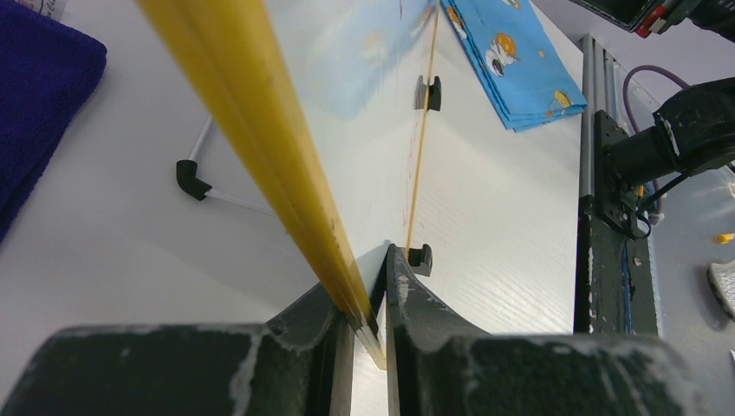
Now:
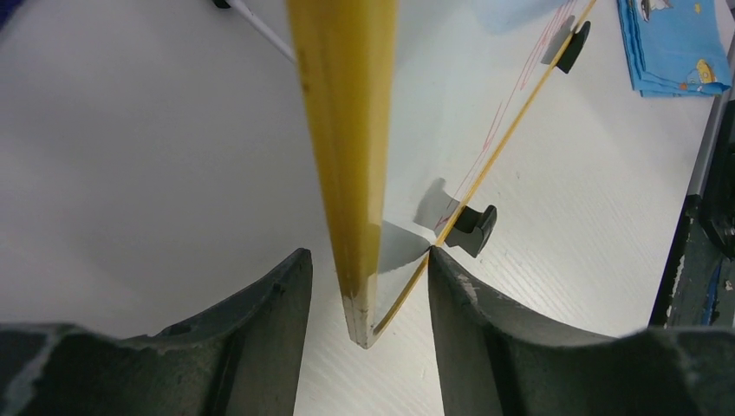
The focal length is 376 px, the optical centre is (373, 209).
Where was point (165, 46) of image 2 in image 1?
[122, 212]
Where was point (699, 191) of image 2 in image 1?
[590, 192]
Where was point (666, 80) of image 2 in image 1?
[531, 114]
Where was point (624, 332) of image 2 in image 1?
[553, 326]
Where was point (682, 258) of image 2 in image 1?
[590, 250]
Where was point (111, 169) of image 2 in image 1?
[98, 311]
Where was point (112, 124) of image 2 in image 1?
[93, 278]
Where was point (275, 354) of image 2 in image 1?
on the gripper
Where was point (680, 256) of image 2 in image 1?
[588, 249]
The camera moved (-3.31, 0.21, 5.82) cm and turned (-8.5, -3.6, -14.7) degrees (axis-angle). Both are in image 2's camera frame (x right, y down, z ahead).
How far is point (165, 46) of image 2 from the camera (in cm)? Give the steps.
Same point in image 1: (122, 212)
Lens distortion: small
Corrected for the turn = (122, 212) rotated by (8.5, 3.6, 14.7) degrees = (164, 97)
Shift in y = 97 - 46 = 51 px
Pixels from centre = 97 - 209 = -112 px
Depth = (focal length × move down - pixels from centre × move ahead) / shift = (376 × 0.21 - (-112) × 5.82) / 51 = (78.96 - (-651.84)) / 51 = 730.8 / 51 = 14.3 cm
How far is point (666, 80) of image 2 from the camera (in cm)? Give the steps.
Same point in image 1: (531, 114)
Lens distortion: small
Corrected for the turn = (531, 114) rotated by (8.5, 3.6, 14.7) degrees = (595, 99)
Shift in x = 595 - 666 = -71 px
Pixels from centre = 595 - 373 = 222 px
Depth = (focal length × move right - pixels from centre × move ahead) / shift = (376 × (-3.31) - 222 × 5.82) / (-71) = (-1244.56 - 1292.04) / (-71) = -2536.6 / (-71) = 35.7 cm
